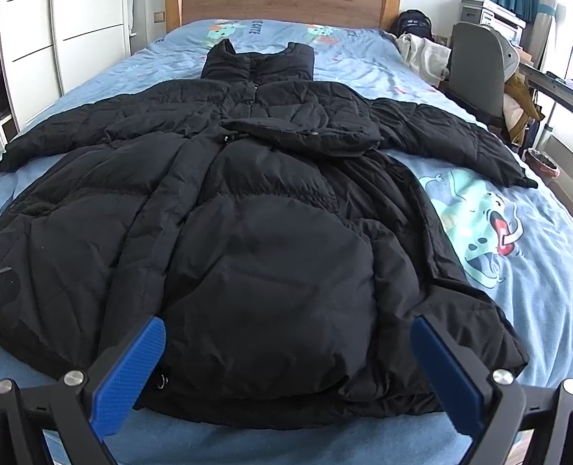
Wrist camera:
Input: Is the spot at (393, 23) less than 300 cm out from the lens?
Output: Yep.
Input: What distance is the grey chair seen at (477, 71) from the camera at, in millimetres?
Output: 1057 mm or so.
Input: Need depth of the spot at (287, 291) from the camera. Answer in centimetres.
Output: 18.3 cm from the camera.
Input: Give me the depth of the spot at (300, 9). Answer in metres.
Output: It's about 1.467 m away.
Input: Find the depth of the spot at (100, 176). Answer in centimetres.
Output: Somewhere near 27.2 cm.
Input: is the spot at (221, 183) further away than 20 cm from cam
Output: Yep.
